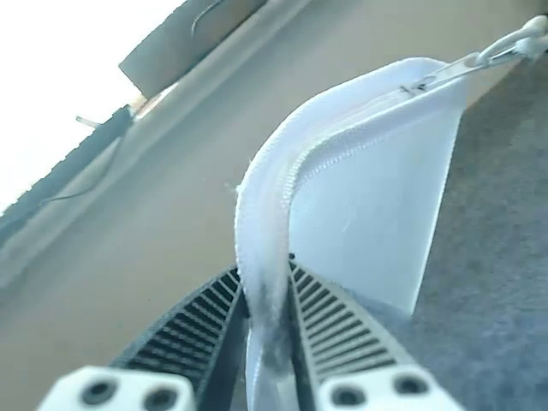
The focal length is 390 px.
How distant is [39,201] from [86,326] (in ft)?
0.601

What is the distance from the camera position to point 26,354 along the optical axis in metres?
0.463

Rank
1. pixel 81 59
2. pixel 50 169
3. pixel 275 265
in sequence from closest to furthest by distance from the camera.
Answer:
pixel 275 265 < pixel 50 169 < pixel 81 59

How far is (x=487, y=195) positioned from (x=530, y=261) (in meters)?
0.117

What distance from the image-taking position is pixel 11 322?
448mm

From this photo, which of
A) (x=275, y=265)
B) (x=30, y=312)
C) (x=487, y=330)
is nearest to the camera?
(x=275, y=265)

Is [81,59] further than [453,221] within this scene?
Yes

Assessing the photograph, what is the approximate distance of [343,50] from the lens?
0.466 meters

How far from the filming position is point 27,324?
454 millimetres

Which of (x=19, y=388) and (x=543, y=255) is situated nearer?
(x=543, y=255)

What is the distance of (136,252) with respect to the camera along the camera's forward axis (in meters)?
0.464

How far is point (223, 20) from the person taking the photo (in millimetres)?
396

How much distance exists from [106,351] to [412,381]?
0.499 metres

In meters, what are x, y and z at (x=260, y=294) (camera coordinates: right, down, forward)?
(-0.004, 0.028, 0.117)

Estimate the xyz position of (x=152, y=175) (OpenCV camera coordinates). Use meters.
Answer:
(-0.139, -0.032, 0.441)

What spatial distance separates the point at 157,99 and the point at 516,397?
0.386 m

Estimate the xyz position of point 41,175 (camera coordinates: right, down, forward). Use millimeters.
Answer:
(-226, -28, 376)

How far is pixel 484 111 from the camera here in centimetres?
55.5

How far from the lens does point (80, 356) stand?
481 millimetres

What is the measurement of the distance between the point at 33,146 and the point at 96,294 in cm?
28.3

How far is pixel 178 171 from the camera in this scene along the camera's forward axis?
0.448 meters

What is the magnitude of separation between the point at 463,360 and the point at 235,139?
316 millimetres

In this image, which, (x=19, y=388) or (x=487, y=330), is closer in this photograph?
(x=487, y=330)
